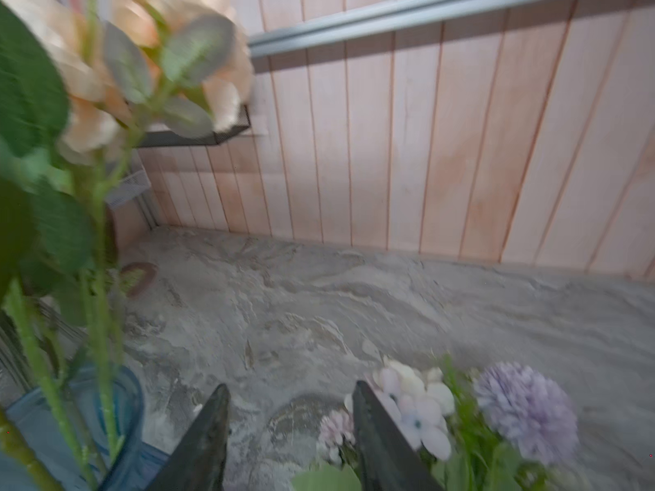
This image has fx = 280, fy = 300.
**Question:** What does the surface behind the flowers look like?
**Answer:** Grey with a marbled pattern

**Question:** Measure how far the point seen at column 418, row 408 and the surface at column 301, row 194 are from each other. Report lengths in millimeters. Roughly is fine. Write numbers in words.
**Answer:** four hundred seventy-five millimetres

**Question:** Range to the surface at column 444, row 52 in millimeters? Roughly is fine. Write numbers in words.
**Answer:** four hundred twenty-eight millimetres

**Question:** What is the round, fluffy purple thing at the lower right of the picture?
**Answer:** It is a purple pom-pom-shaped flower.

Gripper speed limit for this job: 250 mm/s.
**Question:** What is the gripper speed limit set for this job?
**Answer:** The gripper speed limit is 250 mm/s.

**Question:** When you look at this picture and think about how far things are from the camera, which would you say is nearer, the surface at column 282, row 181 or the point seen at column 418, row 408?
**Answer:** the point seen at column 418, row 408

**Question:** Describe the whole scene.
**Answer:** A bunch of peach flowers with green stems stands in a blue container on the left, and a smaller bunch of white and purple flowers is near the bottom. Behind them are a grey marbled surface and a wall of pale pinkish planks with a metal rail across it. Two dark gripper fingers reach in from the bottom edge.

**Question:** Give the range difference of the surface at column 474, row 177 relative to the surface at column 565, row 110. Report lengths in millimeters. Roughly is fine. Write numbers in words.
**Answer:** seventy-six millimetres

